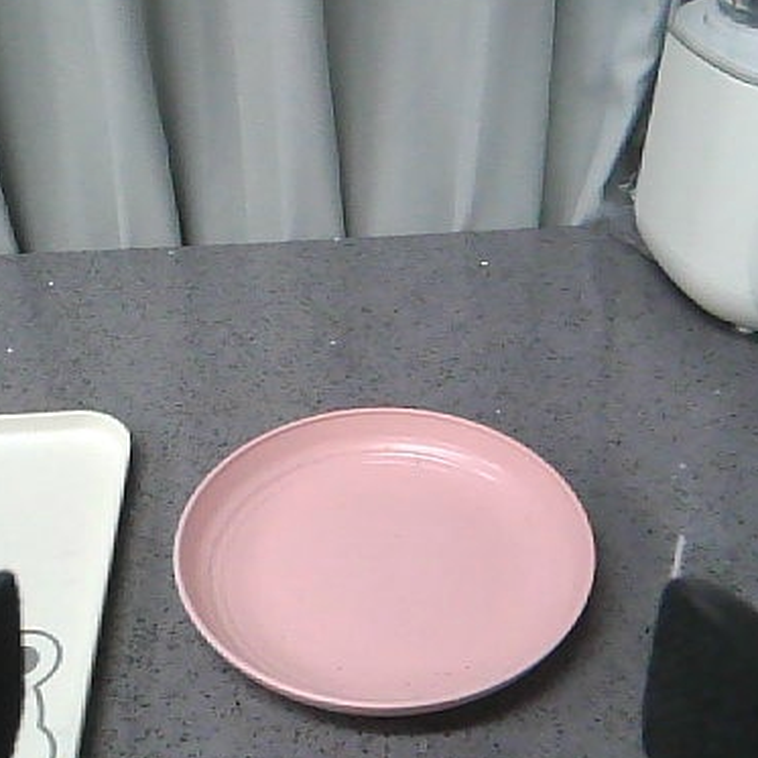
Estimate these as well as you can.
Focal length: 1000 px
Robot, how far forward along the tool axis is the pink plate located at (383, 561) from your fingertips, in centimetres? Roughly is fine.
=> 33
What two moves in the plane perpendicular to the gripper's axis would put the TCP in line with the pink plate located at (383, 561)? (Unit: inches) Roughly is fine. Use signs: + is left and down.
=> -1, 7
